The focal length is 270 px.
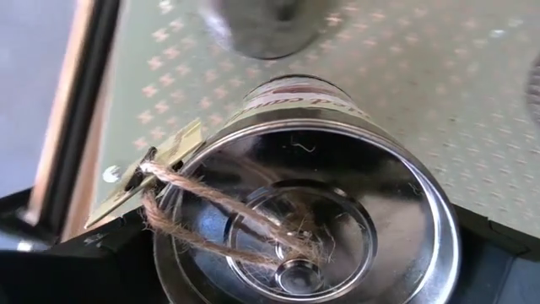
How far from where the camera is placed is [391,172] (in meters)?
0.07

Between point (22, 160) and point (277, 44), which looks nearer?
point (277, 44)

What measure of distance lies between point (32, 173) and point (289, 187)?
1.226 feet

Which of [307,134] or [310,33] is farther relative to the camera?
[310,33]

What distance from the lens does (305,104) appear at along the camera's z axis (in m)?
0.08

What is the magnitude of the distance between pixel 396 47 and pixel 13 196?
42.0 cm

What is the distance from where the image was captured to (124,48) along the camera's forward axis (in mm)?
157

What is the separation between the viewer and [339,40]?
159 mm

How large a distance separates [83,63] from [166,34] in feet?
0.65

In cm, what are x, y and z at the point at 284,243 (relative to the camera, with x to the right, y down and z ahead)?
(0.3, 2.3, 7.1)

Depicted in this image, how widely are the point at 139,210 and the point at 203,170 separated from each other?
0.03 m

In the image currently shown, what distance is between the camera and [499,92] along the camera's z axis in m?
0.17

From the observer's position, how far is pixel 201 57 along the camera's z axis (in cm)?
15.9

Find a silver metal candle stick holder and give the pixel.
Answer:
[312, 194]

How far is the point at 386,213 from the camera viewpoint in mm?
73

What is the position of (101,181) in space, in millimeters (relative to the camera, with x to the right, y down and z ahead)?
(-104, 17, 166)

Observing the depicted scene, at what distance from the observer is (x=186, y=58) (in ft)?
0.52

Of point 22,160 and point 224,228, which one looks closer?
point 224,228
